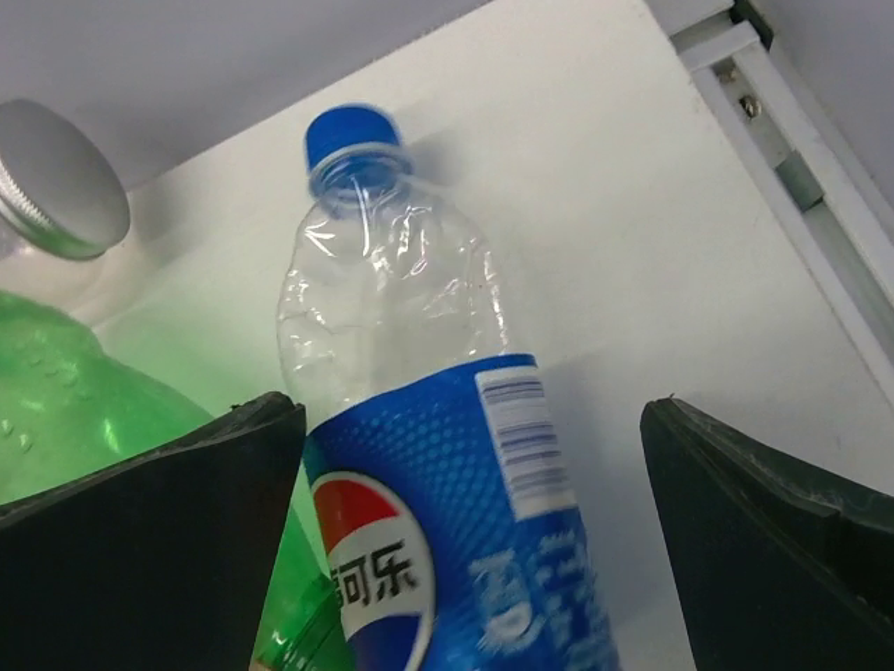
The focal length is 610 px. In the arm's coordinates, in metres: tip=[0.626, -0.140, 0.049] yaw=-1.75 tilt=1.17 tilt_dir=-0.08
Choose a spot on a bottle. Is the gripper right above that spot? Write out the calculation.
Bottle: pixel (433, 457)
Spot straight below the gripper: (472, 409)
Offset right in the image ≈ 0.000 m
Offset up in the image ≈ -0.014 m
Image right, in the arm's axes = (cos(yaw), sin(yaw)) = (cos(-1.75), sin(-1.75)) = (-0.178, -0.984)
Image up, in the arm's axes = (-sin(yaw), cos(yaw)) = (0.984, -0.178)
Move = offset right × image right + offset up × image up = 0.000 × (-0.178, -0.984) + (-0.014) × (0.984, -0.178) = (-0.014, 0.002) m
New position = tip + move = (0.626, -0.140) + (-0.014, 0.002) = (0.612, -0.138) m
Length of the move = √((-0.014)² + 0.002²) = 0.014 m
Lined up (within 0.02 m)? 0.014 < 0.02, so yes
